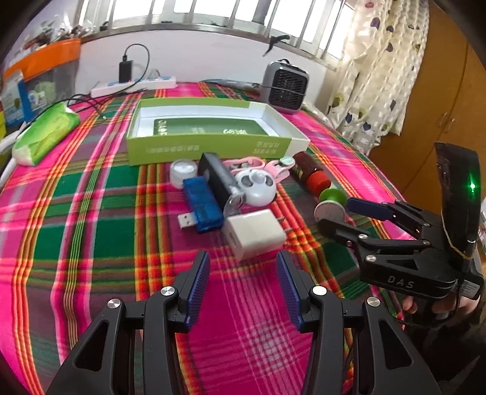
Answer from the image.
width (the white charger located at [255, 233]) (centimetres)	4.4
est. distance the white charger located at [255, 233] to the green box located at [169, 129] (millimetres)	211
